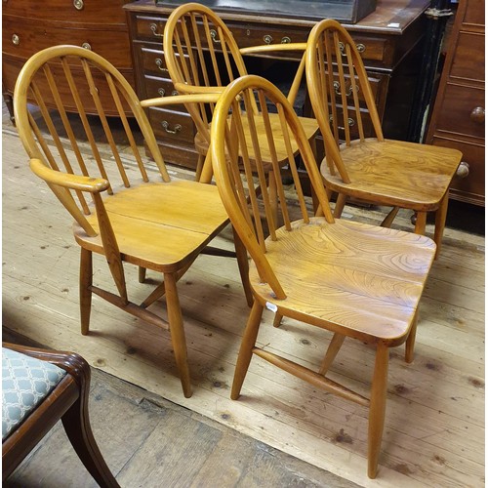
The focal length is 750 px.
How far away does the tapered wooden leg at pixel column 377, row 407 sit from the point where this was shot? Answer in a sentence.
The tapered wooden leg at pixel column 377, row 407 has a depth from the camera of 1.63 m.

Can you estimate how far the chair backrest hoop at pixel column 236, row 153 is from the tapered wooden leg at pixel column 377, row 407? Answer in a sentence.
Measured point to point, the tapered wooden leg at pixel column 377, row 407 and the chair backrest hoop at pixel column 236, row 153 are 0.66 m apart.

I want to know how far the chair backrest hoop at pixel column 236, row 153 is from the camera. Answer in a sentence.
From the viewpoint of this photo, the chair backrest hoop at pixel column 236, row 153 is 1.77 m away.

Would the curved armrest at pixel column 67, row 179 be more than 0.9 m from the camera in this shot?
Yes.

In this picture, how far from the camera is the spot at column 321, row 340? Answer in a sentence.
The spot at column 321, row 340 lies at roughly 2.10 m from the camera.

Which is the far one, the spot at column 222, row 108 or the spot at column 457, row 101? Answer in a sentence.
Given the spot at column 222, row 108 and the spot at column 457, row 101, the farther one from the lens is the spot at column 457, row 101.

